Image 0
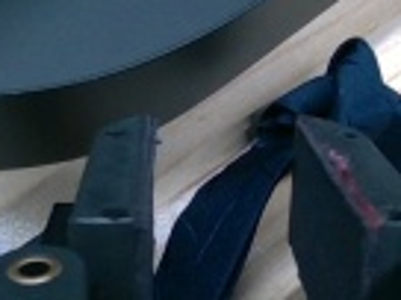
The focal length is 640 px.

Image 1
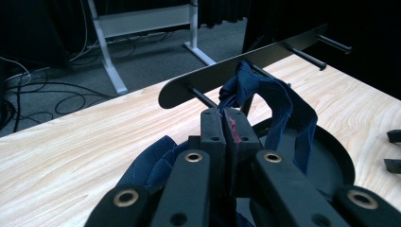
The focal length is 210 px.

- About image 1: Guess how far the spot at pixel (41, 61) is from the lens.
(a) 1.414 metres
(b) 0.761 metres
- a
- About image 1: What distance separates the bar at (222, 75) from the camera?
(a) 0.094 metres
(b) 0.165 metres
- b
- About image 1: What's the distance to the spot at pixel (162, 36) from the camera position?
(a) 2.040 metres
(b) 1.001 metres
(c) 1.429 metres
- a
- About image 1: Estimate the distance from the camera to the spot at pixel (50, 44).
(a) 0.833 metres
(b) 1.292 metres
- b
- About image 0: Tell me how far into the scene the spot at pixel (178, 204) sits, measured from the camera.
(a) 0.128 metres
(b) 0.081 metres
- a
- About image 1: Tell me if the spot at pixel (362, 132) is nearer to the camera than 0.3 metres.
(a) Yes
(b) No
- b
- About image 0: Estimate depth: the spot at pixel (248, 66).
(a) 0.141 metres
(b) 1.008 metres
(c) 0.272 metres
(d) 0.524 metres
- a
